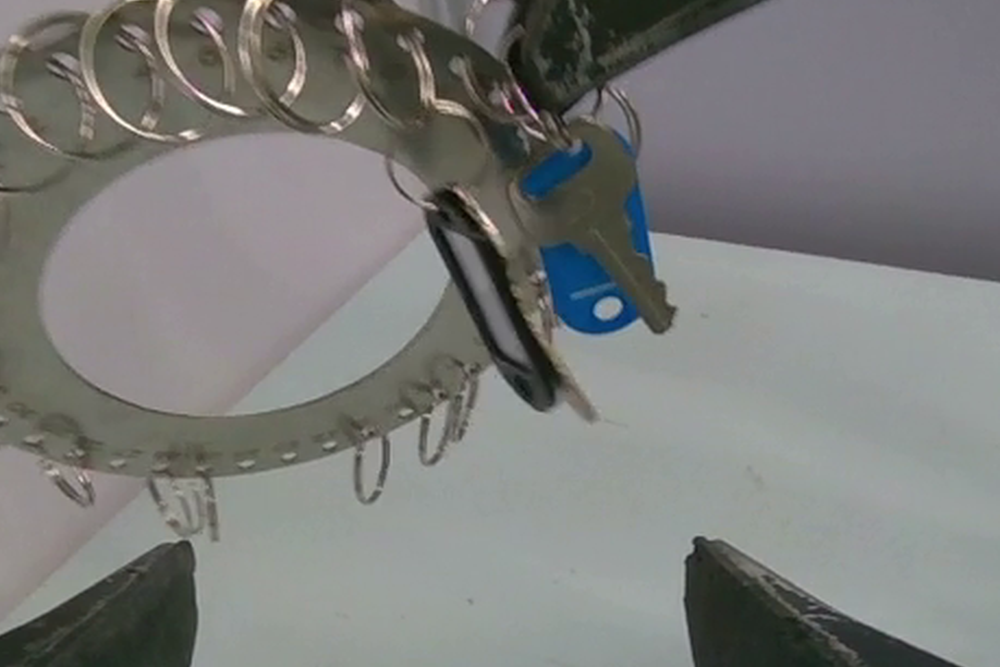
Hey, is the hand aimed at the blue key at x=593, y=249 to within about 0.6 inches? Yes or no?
no

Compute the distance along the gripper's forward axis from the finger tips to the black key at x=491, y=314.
I'd say 5.8 centimeters.

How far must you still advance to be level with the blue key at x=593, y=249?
Close to 6.6 centimeters.

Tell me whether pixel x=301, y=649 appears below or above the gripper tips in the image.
In the image, pixel x=301, y=649 is below the gripper tips.

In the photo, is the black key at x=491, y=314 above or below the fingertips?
The black key at x=491, y=314 appears above the fingertips in the photo.

